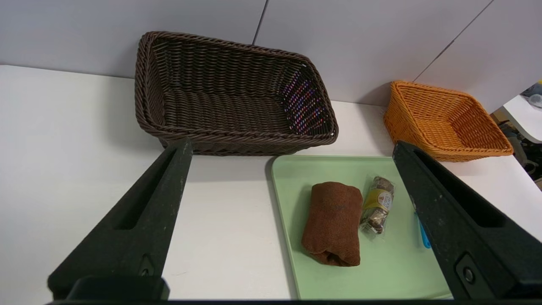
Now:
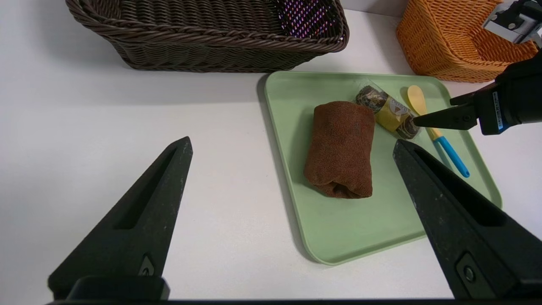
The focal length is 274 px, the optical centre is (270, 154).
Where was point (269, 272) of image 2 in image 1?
out of view
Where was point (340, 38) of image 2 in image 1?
[331, 134]
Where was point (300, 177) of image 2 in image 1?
[299, 246]
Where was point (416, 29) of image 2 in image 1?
[398, 120]
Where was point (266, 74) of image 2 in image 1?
[273, 157]
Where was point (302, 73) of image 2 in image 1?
[303, 156]
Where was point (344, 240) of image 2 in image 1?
out of view
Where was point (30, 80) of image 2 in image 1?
[95, 163]
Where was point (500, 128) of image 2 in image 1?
hidden
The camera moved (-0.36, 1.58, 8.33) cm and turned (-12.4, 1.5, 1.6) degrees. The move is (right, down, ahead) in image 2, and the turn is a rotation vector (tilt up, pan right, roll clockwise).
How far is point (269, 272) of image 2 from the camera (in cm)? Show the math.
Same point in image 1: out of view, so can't triangulate
Estimated depth ≈ 29.4 cm
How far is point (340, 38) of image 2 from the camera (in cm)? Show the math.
Same point in image 1: (331, 134)
Lens distortion: small
Corrected for the turn = (331, 134) rotated by (12.4, -1.5, -1.6) degrees = (324, 71)
Disparity in y = 71 - 38 = 33 px
Pixels from centre = 71 - 154 = -83 px
Depth = (focal length × move down - pixels from centre × move ahead) / disparity = (274 × 1.58 - (-83) × 8.33) / 33 = (432.92 - (-691.39)) / 33 = 1124.31 / 33 = 34.1 cm
